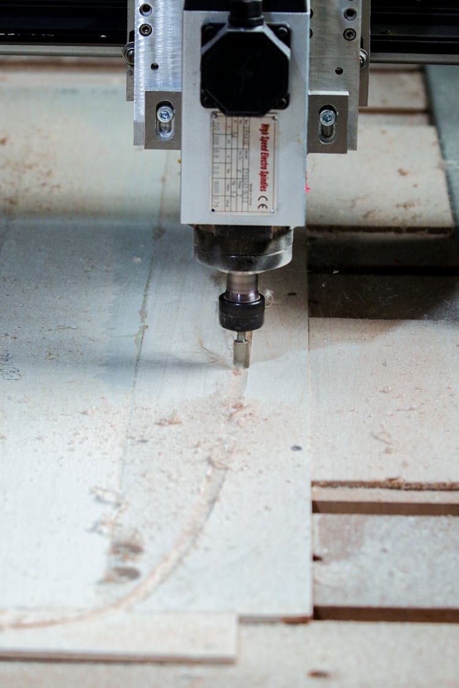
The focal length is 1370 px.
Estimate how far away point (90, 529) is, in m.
1.229
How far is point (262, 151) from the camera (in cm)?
125.2
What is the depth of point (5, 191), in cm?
179.3
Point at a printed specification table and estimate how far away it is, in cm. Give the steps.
Location: (243, 164)
Opposite edges: (243, 117), (243, 212)
Span in the image = 212 - 117 = 95 px
True span: about 8.7 cm
Distance from the camera = focal length * true span / span in the image = 1370 * 8.7 / 95 = 125.5 cm
